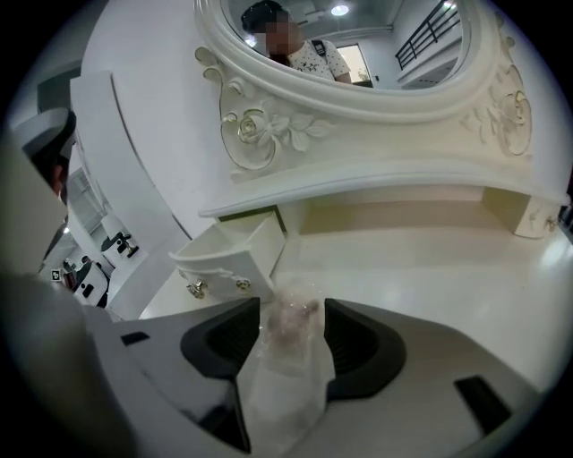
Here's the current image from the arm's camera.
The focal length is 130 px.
point (209, 177) camera range: 38 centimetres.
point (173, 299) camera depth: 21 centimetres.
depth of point (314, 243): 21 centimetres.
